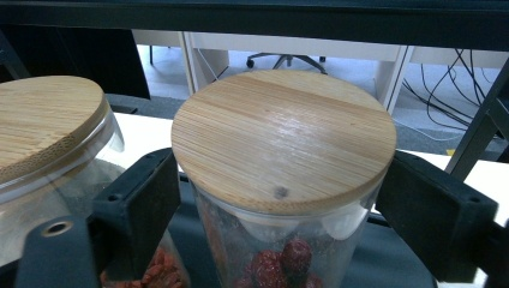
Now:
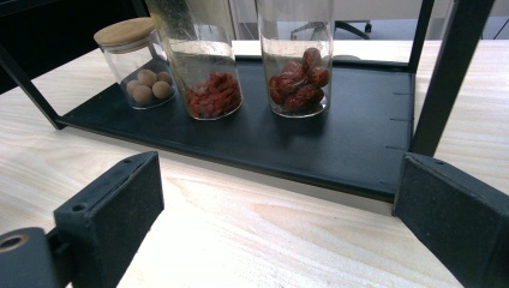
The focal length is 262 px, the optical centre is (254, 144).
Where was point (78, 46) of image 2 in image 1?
out of view
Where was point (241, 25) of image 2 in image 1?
[196, 53]
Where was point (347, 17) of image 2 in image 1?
[305, 52]
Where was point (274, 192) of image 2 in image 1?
out of view
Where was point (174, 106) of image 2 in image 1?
out of view
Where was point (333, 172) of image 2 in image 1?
out of view
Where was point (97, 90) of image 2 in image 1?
out of view
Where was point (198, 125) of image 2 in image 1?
out of view
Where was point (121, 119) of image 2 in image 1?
out of view
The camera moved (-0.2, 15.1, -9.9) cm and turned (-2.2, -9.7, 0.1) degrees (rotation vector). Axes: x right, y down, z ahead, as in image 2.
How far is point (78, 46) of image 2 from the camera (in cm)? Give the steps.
Same point in image 1: out of view, so can't triangulate
Depth by eye ~ 115.1 cm
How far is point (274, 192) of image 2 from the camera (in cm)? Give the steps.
Same point in image 1: out of view, so can't triangulate
Depth by eye ~ 20.3 cm
